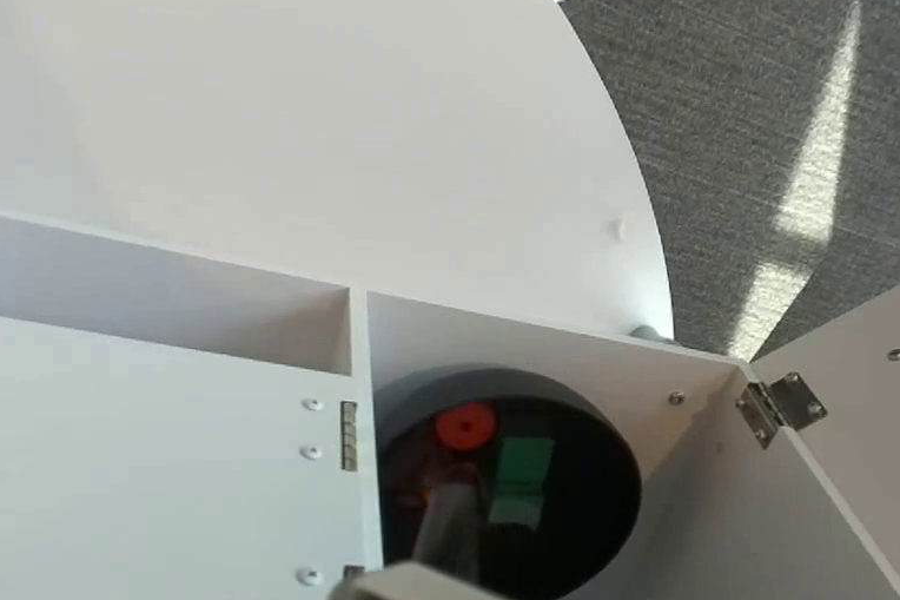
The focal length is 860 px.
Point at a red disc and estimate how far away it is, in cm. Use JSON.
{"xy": [467, 426], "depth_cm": 51.8}
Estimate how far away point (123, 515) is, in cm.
27.4
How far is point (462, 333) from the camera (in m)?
0.497
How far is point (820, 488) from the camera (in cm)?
45.7
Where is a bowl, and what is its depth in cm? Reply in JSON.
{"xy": [602, 500], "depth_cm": 51.9}
